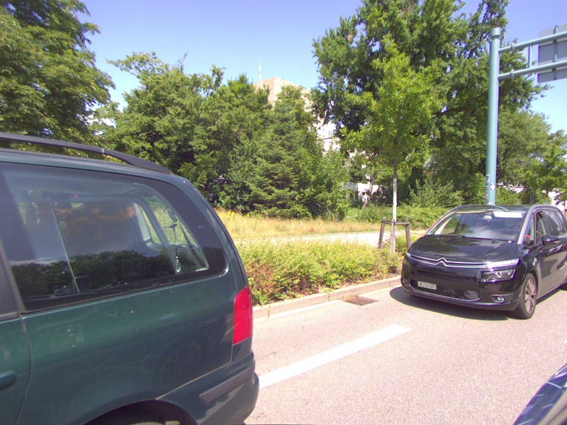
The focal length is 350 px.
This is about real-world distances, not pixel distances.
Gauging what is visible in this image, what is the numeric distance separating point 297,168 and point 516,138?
23410 mm

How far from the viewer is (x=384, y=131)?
28.6 ft

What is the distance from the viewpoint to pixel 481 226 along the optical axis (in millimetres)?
6934

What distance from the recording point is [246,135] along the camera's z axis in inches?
968

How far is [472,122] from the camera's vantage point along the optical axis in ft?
79.1

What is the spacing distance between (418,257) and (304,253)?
69.6 inches

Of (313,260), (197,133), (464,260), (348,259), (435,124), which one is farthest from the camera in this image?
(435,124)

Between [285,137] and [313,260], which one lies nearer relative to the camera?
[313,260]

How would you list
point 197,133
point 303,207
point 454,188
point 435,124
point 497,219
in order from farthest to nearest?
point 454,188, point 435,124, point 197,133, point 303,207, point 497,219

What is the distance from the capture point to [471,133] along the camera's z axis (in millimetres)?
22988

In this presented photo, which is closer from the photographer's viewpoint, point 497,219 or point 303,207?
point 497,219

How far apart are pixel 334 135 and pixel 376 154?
1.18 meters

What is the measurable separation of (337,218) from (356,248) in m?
12.4

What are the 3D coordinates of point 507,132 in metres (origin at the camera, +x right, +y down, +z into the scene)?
(20.64, -7.11, 32.81)

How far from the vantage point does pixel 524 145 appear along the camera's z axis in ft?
121

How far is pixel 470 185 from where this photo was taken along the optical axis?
29.0 m

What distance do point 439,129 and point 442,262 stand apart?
797 inches

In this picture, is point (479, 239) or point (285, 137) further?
point (285, 137)

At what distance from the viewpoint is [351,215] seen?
22.4m

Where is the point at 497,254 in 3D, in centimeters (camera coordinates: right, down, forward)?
(296, 55, 495)

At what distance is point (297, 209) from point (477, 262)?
1455 cm

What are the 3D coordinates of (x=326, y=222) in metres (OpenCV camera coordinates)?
(2.15, 0.50, 17.61)

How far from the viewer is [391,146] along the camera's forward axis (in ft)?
31.2
